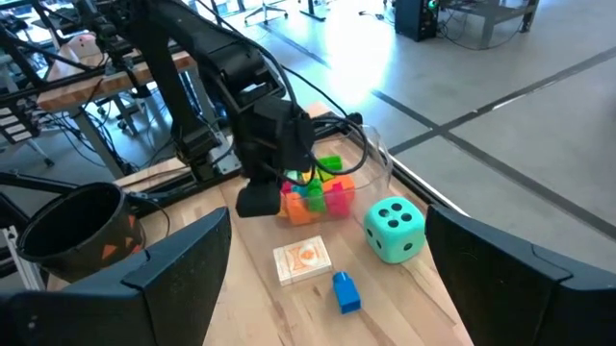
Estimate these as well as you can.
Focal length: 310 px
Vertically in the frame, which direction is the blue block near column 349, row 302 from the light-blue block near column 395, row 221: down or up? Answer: down
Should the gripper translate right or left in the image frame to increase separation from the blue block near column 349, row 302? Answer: left
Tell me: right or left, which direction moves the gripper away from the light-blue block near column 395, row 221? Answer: left
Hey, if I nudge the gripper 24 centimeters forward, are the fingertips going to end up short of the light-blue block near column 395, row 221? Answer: Yes
